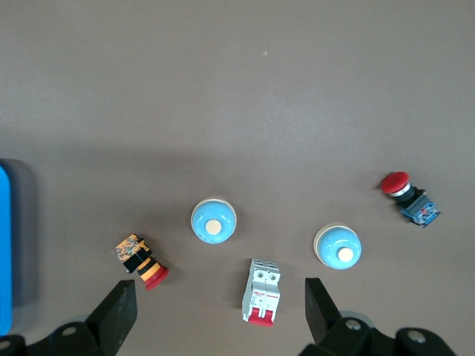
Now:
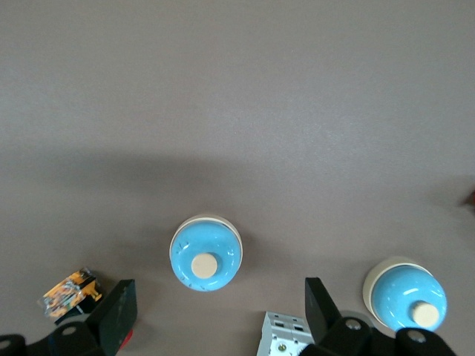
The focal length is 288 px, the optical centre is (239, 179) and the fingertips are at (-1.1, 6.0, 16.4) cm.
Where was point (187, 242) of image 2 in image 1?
[202, 213]
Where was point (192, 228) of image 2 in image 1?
[205, 205]
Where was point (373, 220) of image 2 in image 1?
[319, 199]
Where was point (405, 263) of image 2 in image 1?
[339, 226]
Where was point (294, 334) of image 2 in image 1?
[268, 269]
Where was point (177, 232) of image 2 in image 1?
[195, 208]
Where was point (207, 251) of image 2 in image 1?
[215, 219]
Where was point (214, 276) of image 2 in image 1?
[219, 233]
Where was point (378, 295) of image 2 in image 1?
[320, 245]
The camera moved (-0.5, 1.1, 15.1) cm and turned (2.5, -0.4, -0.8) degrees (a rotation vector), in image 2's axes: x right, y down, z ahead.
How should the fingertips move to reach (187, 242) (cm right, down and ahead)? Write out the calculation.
Same point in image 1: (202, 213)
Lens distortion: small
Without the rotation = (202, 213) rotated by (-2.5, 0.4, 0.8) degrees = (203, 225)
Disparity in y = 225 − 242 = -17 px
Pixels from centre = 225 − 179 = 46 px
Depth = (focal length × move down − pixels from centre × move ahead) / disparity = (288 × 1.1 − 46 × 15.1) / (-17) = (316.8 − 694.6) / (-17) = -377.8 / (-17) = 22.2 cm
Right of the camera = (x − centre x) × depth / focal length = (187 − 239) × 22.2 / 288 = -4.0 cm
Down from the camera = (y − centre y) × depth / focal length = (242 − 179) × 22.2 / 288 = 4.9 cm
From the fingertips = (right, down, depth) − fingertips = (-4.0, 4.9, 22.2) − (-1.1, 6.0, 16.4) = (-2.9, -1.1, 5.8) cm
Would the fingertips close on that exact spot? no
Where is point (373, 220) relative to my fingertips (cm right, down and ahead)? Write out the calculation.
Same point in image 1: (319, 199)
Lens distortion: small
Without the rotation = (319, 199) rotated by (-2.5, 0.4, 0.8) degrees = (321, 213)
Disparity in x = 321 − 373 = -52 px
Pixels from centre = 321 − 239 = 82 px
Depth = (focal length × move right − pixels from centre × move ahead) / disparity = (288 × (-0.5) − 82 × 15.1) / (-52) = (-144 − 1238.2) / (-52) = -1382.2 / (-52) = 26.6 cm
Right of the camera ≈ 12.5 cm
Down from the camera ≈ 3.8 cm
From the fingertips = (right, down, depth) − fingertips = (12.5, 3.8, 26.6) − (-1.1, 6.0, 16.4) = (13.6, -2.2, 10.2) cm
Would the fingertips close on that exact spot? no
